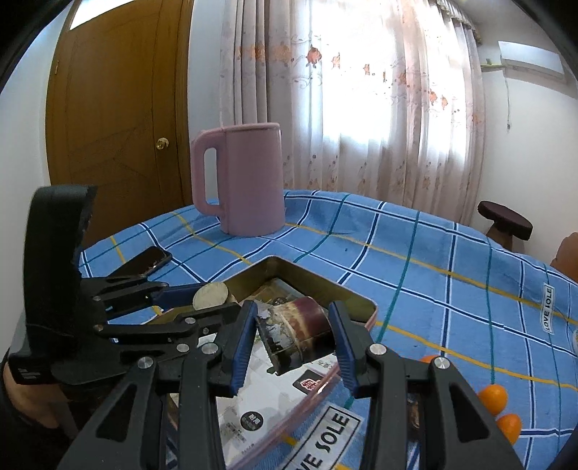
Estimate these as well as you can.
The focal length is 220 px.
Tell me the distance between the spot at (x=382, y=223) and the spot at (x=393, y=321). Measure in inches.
around 8.1 in
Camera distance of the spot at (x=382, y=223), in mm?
around 381 mm
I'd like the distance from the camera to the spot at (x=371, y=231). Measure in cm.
around 38.5 cm
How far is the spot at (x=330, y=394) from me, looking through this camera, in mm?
around 161 mm
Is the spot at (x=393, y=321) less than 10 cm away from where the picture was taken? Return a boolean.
false
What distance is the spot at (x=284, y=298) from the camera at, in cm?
around 26.9 cm
